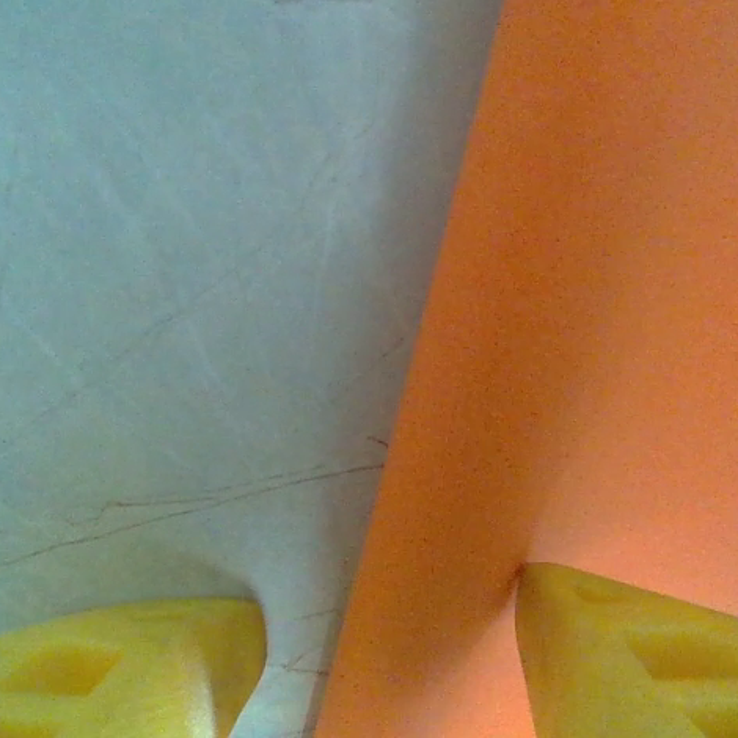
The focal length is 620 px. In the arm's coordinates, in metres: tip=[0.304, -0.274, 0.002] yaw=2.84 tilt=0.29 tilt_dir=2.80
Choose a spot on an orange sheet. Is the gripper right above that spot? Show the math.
Orange sheet: at (643, 396)
Where the gripper would land: (371, 596)
Error right in the image ≈ 0.030 m
Error up in the image ≈ 0.036 m
Image right, in the arm's axes = (cos(yaw), sin(yaw)) = (cos(2.84), sin(2.84)) = (-0.955, 0.297)
Image up, in the arm's axes = (-sin(yaw), cos(yaw)) = (-0.297, -0.955)
Move = error right × image right + error up × image up = 0.030 × (-0.955, 0.297) + 0.036 × (-0.297, -0.955) = (-0.039, -0.025) m
Goal = tip + move = (0.304, -0.274) + (-0.039, -0.025) = (0.265, -0.299) m
Distance to move = √((-0.039)² + (-0.025)²) = 0.046 m
Lined up (within 0.02 m)? 0.046 ≥ 0.02, so no
